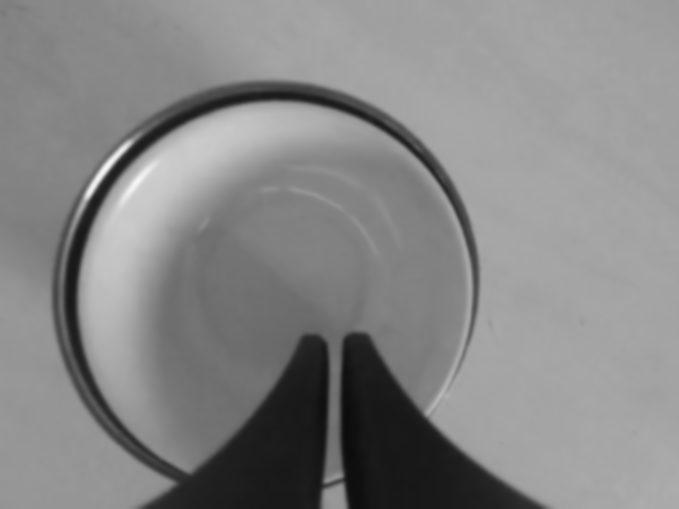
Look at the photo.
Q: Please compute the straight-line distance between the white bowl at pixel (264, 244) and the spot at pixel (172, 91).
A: 8.6 cm or so.
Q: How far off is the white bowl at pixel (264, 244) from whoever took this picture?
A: I'd say 24.0 cm.
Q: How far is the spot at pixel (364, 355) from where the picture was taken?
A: The camera is 10.5 cm from the spot at pixel (364, 355).
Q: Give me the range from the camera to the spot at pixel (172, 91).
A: 25.1 cm or so.
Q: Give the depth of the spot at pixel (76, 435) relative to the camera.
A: 23.5 cm from the camera.
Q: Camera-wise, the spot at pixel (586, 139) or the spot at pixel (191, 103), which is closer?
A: The closer one is the spot at pixel (191, 103).
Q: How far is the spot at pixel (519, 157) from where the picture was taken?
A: Somewhere near 27.1 cm.
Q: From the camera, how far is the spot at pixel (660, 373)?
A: It's about 27.4 cm away.
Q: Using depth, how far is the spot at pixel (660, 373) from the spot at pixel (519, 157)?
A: roughly 13.4 cm
